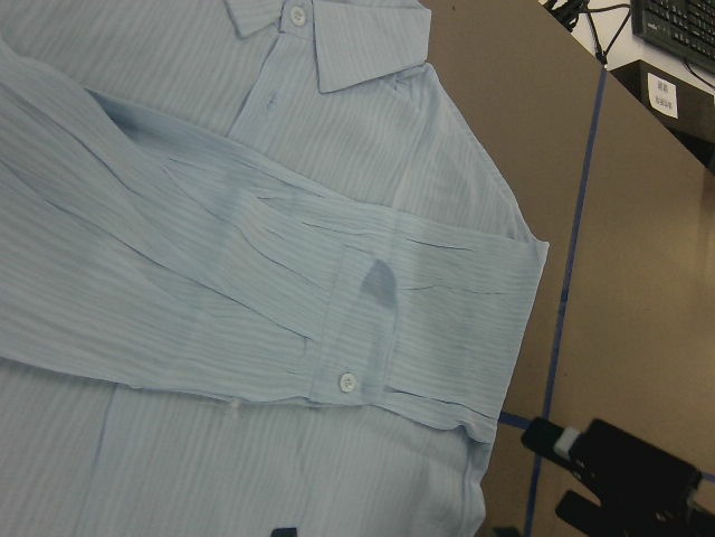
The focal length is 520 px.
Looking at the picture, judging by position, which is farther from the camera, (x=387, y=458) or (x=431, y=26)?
(x=431, y=26)

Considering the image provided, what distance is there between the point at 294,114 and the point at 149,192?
0.376ft

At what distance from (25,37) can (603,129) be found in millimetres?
542

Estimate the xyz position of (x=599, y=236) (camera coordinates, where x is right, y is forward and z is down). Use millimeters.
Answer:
(260, 559, -38)

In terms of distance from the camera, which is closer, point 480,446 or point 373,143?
point 373,143

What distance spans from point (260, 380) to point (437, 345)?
152mm

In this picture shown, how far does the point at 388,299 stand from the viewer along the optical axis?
382mm

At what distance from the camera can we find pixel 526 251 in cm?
47.3

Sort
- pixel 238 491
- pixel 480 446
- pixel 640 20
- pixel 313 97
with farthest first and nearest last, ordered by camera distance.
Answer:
pixel 640 20 → pixel 480 446 → pixel 313 97 → pixel 238 491

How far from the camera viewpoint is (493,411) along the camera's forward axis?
42.5cm

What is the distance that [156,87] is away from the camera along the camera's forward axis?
0.304 meters

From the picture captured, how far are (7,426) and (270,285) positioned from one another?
0.156m

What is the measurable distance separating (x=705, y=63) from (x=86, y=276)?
1.085m

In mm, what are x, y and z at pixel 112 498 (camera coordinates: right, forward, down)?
(-131, 276, 121)

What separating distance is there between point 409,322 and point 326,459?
0.383ft

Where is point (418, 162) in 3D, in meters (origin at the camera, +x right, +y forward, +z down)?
(0.048, 0.417, -0.087)

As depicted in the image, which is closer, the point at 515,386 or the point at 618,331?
the point at 515,386

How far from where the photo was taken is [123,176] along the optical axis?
0.932 feet

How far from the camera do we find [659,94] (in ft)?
2.392

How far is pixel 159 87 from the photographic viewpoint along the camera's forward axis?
304 millimetres

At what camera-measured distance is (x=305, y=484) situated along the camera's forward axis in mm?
341

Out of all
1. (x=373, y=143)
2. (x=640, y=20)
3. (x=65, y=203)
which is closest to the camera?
(x=65, y=203)

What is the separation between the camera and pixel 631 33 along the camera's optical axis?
0.823 metres
